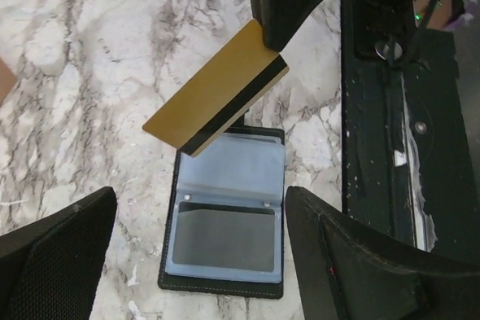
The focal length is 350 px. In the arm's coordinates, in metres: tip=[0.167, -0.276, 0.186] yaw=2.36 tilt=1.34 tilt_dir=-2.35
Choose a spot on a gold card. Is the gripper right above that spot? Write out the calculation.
Gold card: pixel (246, 68)
Spot straight below the gripper: (208, 260)
Error right in the picture ≈ 0.024 m
Error up in the picture ≈ 0.082 m
Picture right, in the arm's axes = (cos(yaw), sin(yaw)) = (cos(2.36), sin(2.36)) = (-0.710, 0.704)
Picture up, in the arm's axes = (-sin(yaw), cos(yaw)) = (-0.704, -0.710)
Move = error right * picture right + error up * picture up = 0.024 * (-0.710, 0.704) + 0.082 * (-0.704, -0.710) = (-0.075, -0.041) m
New position = tip + move = (0.167, -0.276) + (-0.075, -0.041) = (0.092, -0.317) m
Distance to move = sqrt((-0.075)^2 + (-0.041)^2) = 0.085 m
Lined up (within 0.02 m)? 0.085 >= 0.02, so no
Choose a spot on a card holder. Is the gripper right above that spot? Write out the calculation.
Card holder: pixel (222, 254)
Spot straight below the gripper: (208, 260)
Error right in the picture ≈ 0.011 m
Error up in the picture ≈ 0.006 m
Picture right, in the arm's axes = (cos(yaw), sin(yaw)) = (cos(2.36), sin(2.36)) = (-0.710, 0.704)
Picture up, in the arm's axes = (-sin(yaw), cos(yaw)) = (-0.704, -0.710)
Move = error right * picture right + error up * picture up = 0.011 * (-0.710, 0.704) + 0.006 * (-0.704, -0.710) = (-0.012, 0.003) m
New position = tip + move = (0.167, -0.276) + (-0.012, 0.003) = (0.155, -0.273) m
Distance to move = sqrt((-0.012)^2 + 0.003^2) = 0.012 m
Lined up (within 0.02 m)? 0.012 < 0.02, so yes
